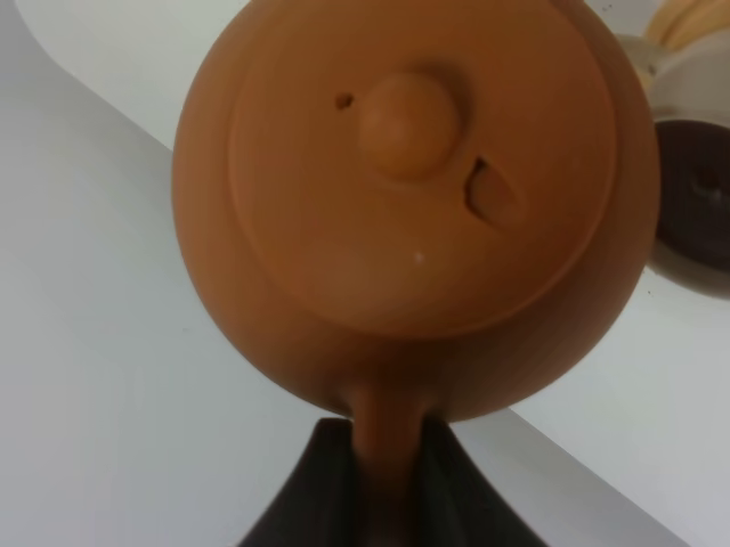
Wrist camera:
pixel (621, 456) distance from lens (inches):
17.3
pixel (195, 378) distance from lens (inches):
22.7
pixel (621, 336) distance from lens (inches):
13.4
pixel (130, 99) distance from lens (inches):
25.6
pixel (26, 365) distance from lens (inches):
22.7
pixel (40, 490) distance from lens (inches):
21.3
pixel (676, 350) observed depth (inches):
12.3
